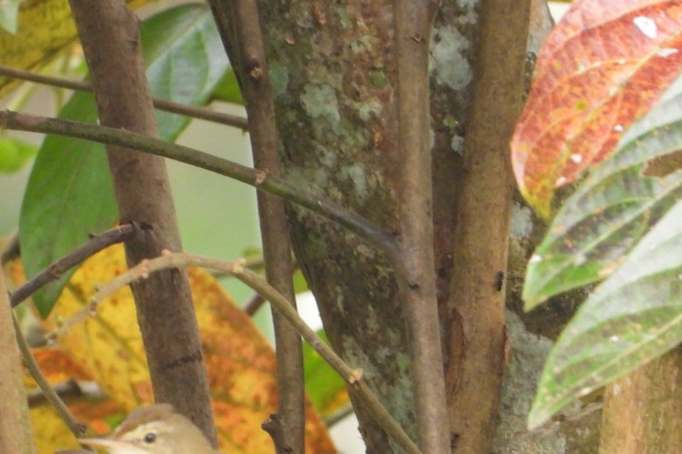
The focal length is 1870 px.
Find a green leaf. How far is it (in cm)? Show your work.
Pixel: (85, 164)
Opposite edges: (24, 263), (208, 12)
Size in the image = sqrt((208 - 24)^2 + (263 - 12)^2) = 311 px
Physical size: about 13.3 cm
Depth = focal length * physical size / size in the image = 1870 * 13.3 / 311 = 80.0 cm
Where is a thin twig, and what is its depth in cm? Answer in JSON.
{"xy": [146, 146], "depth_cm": 59.2}
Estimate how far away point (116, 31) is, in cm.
67.9
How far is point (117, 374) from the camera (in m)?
0.834
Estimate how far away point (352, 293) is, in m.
0.660
